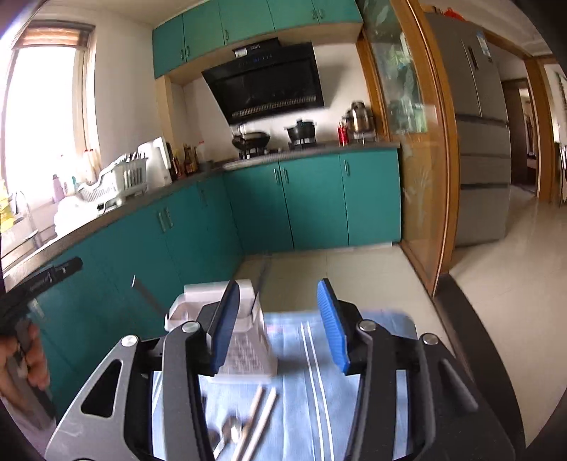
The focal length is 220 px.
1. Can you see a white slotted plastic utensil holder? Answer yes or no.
yes
